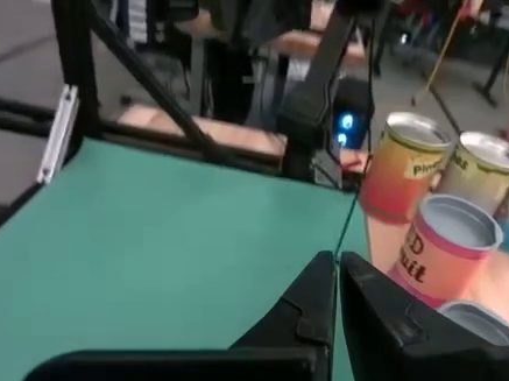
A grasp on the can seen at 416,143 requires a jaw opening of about 0.06 metres.
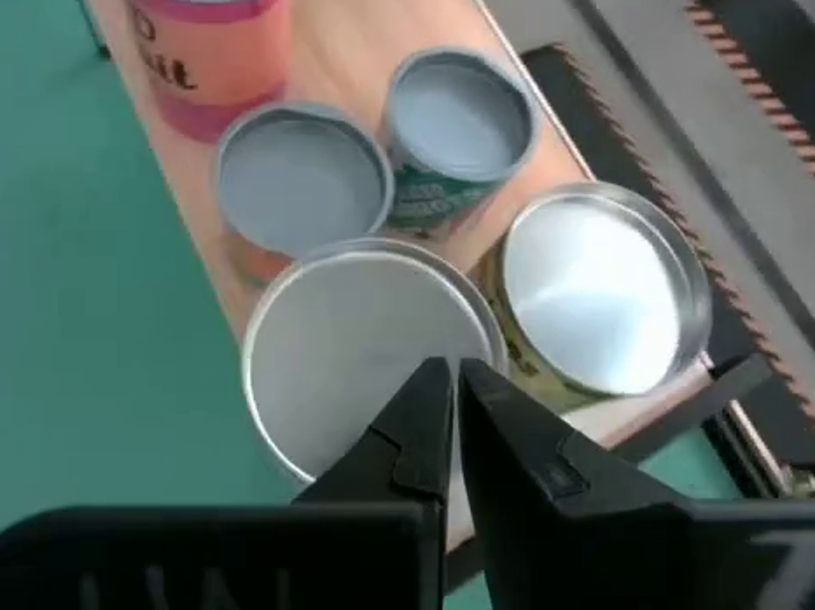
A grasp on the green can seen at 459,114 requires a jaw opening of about 0.06 metres.
